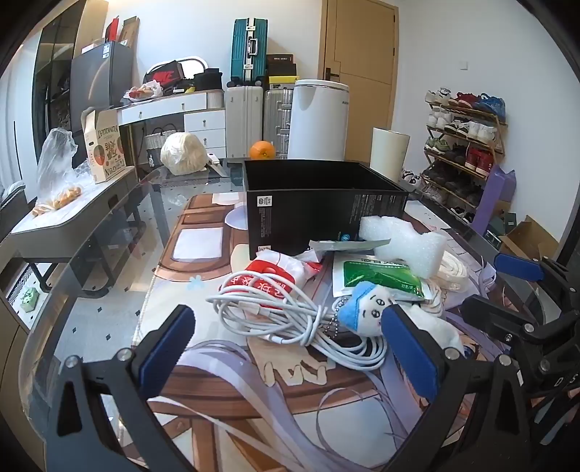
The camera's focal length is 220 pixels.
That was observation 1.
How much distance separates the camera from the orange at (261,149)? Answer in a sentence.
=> Relative to the camera, the orange at (261,149) sits at a depth of 19.5 inches.
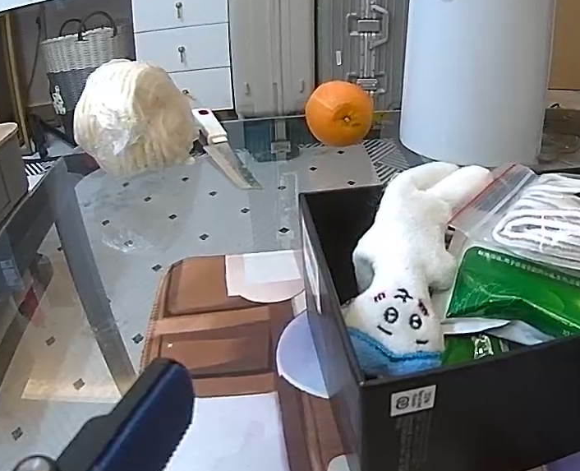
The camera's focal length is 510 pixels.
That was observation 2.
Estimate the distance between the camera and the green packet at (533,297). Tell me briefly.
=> The depth of the green packet at (533,297) is 7.1 inches.
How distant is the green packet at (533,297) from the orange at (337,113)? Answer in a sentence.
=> The direct distance between the orange at (337,113) and the green packet at (533,297) works out to 12.0 inches.
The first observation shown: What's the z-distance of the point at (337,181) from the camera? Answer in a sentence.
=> From the lens, the point at (337,181) is about 12.8 inches away.
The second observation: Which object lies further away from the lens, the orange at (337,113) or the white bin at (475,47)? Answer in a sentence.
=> Comparing how far the orange at (337,113) and the white bin at (475,47) are from the camera, the farther is the orange.
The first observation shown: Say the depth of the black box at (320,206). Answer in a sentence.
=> By my estimate, the black box at (320,206) is 8.2 inches from the camera.
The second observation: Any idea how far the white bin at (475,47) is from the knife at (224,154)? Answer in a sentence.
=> Between the white bin at (475,47) and the knife at (224,154), the distance is 9.9 inches.
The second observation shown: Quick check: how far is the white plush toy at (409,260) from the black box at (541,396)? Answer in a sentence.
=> The vector from the white plush toy at (409,260) to the black box at (541,396) has a length of 2.8 inches.
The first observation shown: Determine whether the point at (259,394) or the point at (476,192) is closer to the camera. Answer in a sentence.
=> Measured from the camera, the closer of the point at (259,394) and the point at (476,192) is the point at (259,394).
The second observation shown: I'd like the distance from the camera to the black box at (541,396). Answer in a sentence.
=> The distance between the lens and the black box at (541,396) is 5.5 inches.
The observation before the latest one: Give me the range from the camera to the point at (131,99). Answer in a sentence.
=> The distance from the camera to the point at (131,99) is 48.4 inches.
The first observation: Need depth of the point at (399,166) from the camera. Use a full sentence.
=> The distance between the camera and the point at (399,166) comes out to 16.9 inches.
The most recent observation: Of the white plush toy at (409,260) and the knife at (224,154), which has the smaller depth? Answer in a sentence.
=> Of the two, the white plush toy at (409,260) and the knife at (224,154), the one nearest the camera is the white plush toy.
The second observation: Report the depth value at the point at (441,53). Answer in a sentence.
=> The estimated depth of the point at (441,53) from the camera is 16.0 inches.
